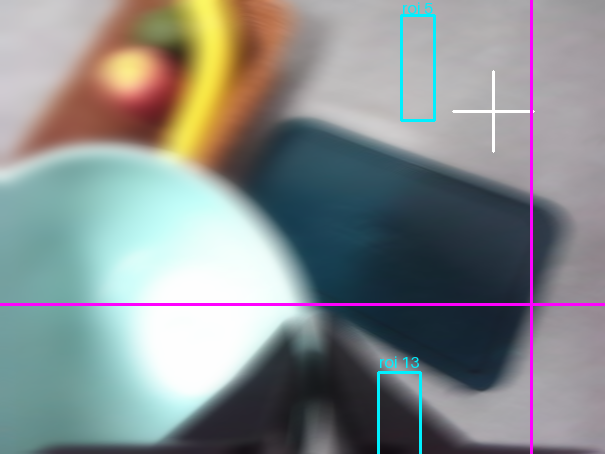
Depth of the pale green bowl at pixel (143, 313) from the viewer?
165mm.
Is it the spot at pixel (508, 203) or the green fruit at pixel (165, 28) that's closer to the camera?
The spot at pixel (508, 203).
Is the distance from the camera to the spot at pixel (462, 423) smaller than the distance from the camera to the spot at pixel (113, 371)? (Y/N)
N.
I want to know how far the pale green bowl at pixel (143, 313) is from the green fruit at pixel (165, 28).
348mm.
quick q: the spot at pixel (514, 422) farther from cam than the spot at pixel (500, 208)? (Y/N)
N.
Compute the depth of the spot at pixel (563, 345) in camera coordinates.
318mm.
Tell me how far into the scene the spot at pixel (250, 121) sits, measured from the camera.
439mm.
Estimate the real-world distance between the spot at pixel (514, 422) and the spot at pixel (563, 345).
67mm.
